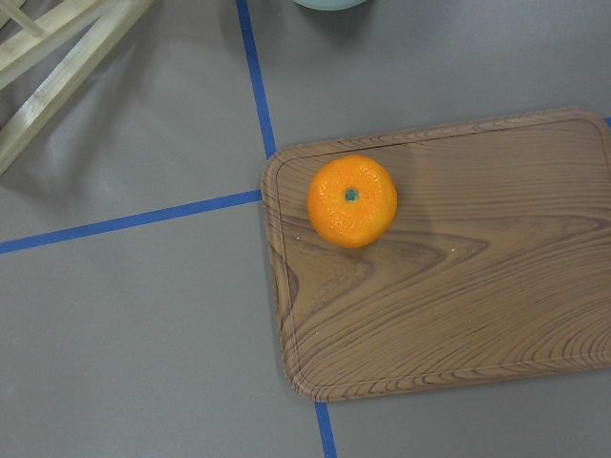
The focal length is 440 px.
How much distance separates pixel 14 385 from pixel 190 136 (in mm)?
266

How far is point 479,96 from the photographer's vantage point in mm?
394

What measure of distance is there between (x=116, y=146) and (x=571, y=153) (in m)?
0.401

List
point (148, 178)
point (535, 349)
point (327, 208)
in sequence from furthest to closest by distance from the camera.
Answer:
point (148, 178)
point (535, 349)
point (327, 208)

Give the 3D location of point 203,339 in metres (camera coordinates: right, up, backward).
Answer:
(-0.087, -0.092, -0.380)

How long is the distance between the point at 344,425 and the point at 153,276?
206 millimetres

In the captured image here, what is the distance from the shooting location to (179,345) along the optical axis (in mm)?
381

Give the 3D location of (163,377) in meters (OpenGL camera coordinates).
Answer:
(-0.121, -0.124, -0.378)

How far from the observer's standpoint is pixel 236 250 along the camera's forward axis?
38.9 centimetres

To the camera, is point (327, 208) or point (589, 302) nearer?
point (327, 208)

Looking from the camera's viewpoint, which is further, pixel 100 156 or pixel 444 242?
pixel 100 156

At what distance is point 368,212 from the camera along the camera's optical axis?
0.330 meters

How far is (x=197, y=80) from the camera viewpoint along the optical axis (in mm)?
411

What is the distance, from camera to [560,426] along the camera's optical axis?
14.03 inches

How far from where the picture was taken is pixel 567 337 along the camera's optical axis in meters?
0.362

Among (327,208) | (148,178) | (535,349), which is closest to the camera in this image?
(327,208)

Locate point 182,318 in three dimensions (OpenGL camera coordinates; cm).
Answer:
(-10.6, -7.5, -38.4)

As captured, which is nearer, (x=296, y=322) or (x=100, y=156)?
(x=296, y=322)

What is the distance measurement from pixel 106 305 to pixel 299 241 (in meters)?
0.178

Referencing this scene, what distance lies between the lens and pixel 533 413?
0.359 metres

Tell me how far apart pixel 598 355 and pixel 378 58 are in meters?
0.313

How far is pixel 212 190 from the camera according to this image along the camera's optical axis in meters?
0.397

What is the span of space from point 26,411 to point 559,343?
45.3 cm
